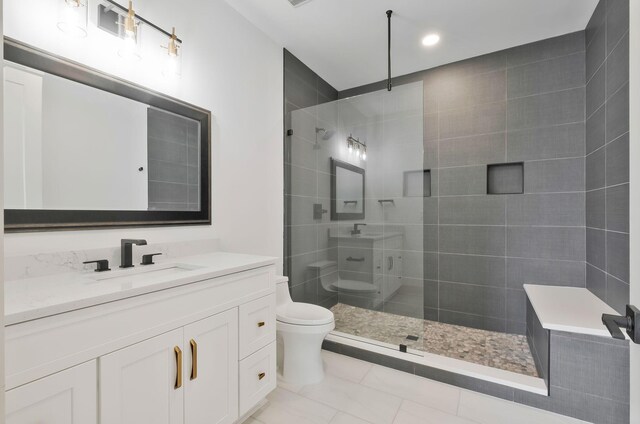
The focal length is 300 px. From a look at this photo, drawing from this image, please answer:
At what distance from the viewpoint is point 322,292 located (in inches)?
114

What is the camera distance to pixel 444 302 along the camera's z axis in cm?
305

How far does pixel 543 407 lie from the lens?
5.80 ft

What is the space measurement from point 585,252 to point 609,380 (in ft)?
4.03

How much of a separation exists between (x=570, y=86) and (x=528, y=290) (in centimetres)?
176

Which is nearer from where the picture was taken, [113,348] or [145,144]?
[113,348]

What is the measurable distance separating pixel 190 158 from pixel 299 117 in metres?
1.28

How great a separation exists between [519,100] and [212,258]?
2918mm

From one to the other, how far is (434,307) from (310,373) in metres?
1.63

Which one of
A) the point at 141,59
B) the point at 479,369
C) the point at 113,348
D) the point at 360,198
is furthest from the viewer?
the point at 360,198

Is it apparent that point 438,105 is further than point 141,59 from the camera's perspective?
Yes

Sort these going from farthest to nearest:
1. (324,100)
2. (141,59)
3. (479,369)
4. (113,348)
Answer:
(324,100), (479,369), (141,59), (113,348)

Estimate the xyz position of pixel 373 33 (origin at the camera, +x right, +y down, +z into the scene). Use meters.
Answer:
(0.45, -1.50, 2.53)

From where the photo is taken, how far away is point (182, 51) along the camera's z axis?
184 cm

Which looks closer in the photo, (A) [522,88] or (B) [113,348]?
(B) [113,348]

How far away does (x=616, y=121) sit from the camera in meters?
1.90

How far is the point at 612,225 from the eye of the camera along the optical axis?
1.97 metres

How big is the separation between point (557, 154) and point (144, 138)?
10.4 ft

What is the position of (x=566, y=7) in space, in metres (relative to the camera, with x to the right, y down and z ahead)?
(1.82, -1.51, 2.21)

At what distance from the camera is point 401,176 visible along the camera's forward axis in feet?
8.02

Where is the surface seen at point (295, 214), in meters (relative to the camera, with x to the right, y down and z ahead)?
(-0.23, 0.02, 2.84)

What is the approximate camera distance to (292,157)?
283 centimetres

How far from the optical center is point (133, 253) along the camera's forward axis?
1.58 meters
